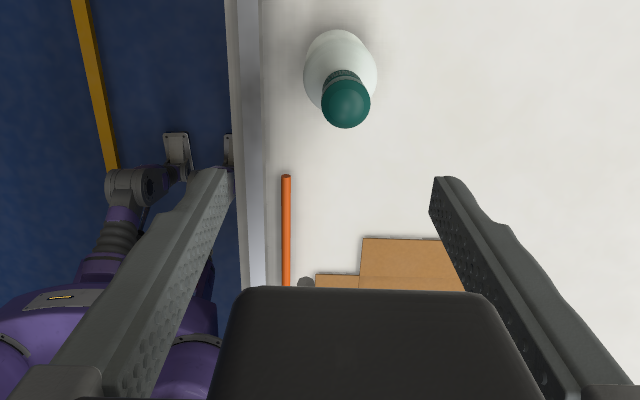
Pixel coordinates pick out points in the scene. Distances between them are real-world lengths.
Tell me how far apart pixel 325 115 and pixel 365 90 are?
0.104 ft

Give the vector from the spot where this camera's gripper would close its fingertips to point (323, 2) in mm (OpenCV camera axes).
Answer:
(0, -197, 257)

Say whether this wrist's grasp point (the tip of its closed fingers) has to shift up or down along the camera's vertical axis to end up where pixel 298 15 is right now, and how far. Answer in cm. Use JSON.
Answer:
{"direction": "up", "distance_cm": 18.6}

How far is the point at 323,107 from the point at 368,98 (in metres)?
0.031

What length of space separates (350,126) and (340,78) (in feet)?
0.108

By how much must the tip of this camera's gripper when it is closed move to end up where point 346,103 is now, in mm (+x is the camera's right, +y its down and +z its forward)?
(14, -60, 109)

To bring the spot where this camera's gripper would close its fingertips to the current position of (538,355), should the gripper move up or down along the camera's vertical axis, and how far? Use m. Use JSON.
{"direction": "down", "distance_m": 0.036}

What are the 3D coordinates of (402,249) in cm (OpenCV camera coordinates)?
(10.9, 6.5, 55.3)

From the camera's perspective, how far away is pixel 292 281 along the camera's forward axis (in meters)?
0.584

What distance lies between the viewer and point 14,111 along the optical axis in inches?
54.33

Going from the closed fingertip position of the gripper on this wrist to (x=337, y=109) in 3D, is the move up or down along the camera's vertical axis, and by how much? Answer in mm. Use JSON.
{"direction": "up", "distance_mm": 57}

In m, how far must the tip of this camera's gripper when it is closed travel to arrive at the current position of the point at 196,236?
0.063

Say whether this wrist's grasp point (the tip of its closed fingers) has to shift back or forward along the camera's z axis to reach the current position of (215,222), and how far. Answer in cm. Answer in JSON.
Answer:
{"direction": "back", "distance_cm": 2.4}

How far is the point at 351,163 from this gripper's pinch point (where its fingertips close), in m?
0.340

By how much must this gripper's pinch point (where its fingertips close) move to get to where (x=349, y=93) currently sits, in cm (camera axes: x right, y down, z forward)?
(1.5, -6.7, 10.8)

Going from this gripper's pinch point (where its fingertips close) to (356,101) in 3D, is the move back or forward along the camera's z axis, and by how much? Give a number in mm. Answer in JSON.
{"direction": "forward", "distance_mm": 110}

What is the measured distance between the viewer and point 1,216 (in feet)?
5.114

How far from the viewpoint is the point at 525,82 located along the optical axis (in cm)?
46.1

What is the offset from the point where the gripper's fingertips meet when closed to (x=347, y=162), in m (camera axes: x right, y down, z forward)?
(0.029, -0.041, 0.335)

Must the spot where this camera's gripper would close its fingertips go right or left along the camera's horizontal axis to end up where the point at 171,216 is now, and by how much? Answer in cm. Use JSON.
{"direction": "left", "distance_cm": 4.9}
